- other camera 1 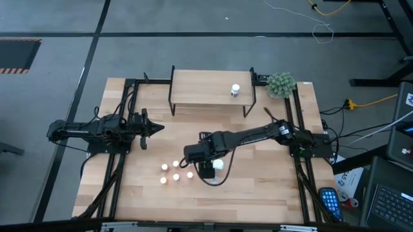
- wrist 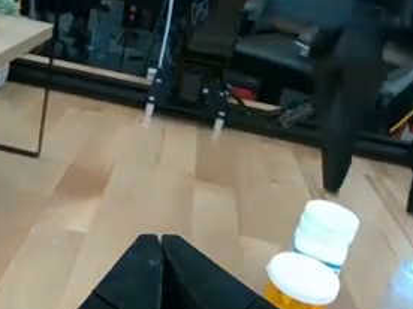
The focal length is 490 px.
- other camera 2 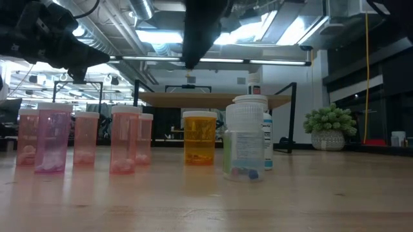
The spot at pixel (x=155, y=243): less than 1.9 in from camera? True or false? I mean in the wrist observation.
false
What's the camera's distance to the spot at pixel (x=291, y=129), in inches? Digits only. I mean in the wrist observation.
31
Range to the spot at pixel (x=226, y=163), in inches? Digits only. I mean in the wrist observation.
26
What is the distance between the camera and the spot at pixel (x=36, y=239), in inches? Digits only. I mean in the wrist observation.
16
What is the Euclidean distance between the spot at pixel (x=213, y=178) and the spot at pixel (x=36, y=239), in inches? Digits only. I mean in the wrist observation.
10
